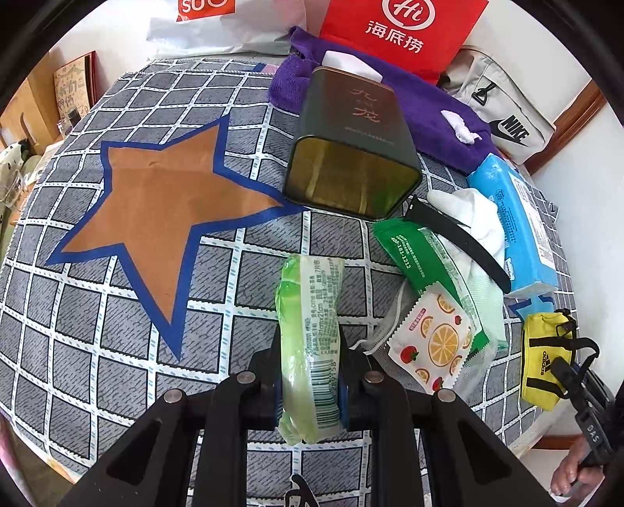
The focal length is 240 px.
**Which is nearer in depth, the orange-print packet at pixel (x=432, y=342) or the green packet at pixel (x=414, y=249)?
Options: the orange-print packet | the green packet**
the orange-print packet

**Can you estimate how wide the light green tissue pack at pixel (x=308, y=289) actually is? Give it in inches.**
0.8in

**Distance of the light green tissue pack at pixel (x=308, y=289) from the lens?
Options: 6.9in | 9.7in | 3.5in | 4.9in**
3.5in

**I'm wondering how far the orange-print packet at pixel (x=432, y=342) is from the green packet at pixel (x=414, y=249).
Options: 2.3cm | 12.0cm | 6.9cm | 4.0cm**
6.9cm

